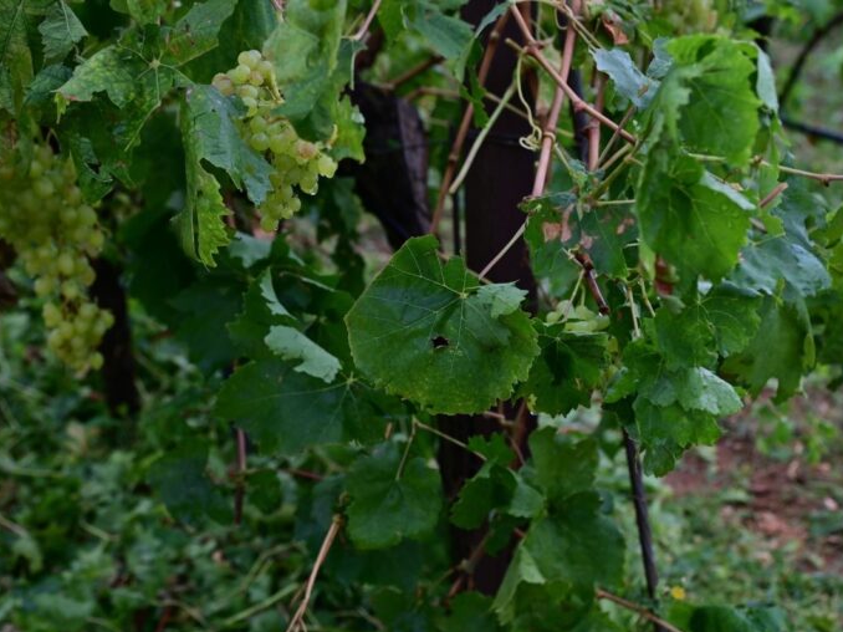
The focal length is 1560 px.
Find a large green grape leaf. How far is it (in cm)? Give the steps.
Position in the image: (440, 334)
Opposite edges: (361, 296), (527, 373)
Size in pixels = sqrt((527 - 361)**2 + (373 - 296)**2) = 183 px
Actual size ~ 12.9 cm
Depth = focal length * actual size / size in pixels = 1560 * 12.9 / 183 = 110.0 cm
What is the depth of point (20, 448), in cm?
230.7
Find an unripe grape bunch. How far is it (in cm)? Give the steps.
Position in the image: (275, 138)
Opposite edges: (240, 54), (301, 205)
Size in pixels = sqrt((301 - 240)**2 + (205 - 54)**2) = 163 px
Actual size ~ 11.3 cm
Depth = focal length * actual size / size in pixels = 1560 * 11.3 / 163 = 108.1 cm
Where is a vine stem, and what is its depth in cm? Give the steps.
Position in the image: (466, 125)
Opposite edges: (429, 232), (506, 13)
Size in pixels = sqrt((506 - 429)**2 + (232 - 13)**2) = 232 px
Actual size ~ 21.3 cm
Depth = focal length * actual size / size in pixels = 1560 * 21.3 / 232 = 143.2 cm
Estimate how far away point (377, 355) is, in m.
1.102
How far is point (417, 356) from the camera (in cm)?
109.8
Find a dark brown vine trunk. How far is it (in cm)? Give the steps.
Position in the image: (116, 341)
Opposite edges: (105, 259), (126, 414)
Size in pixels = sqrt((126 - 105)**2 + (414 - 259)**2) = 156 px
Actual size ~ 22.5 cm
Depth = focal length * actual size / size in pixels = 1560 * 22.5 / 156 = 225.0 cm
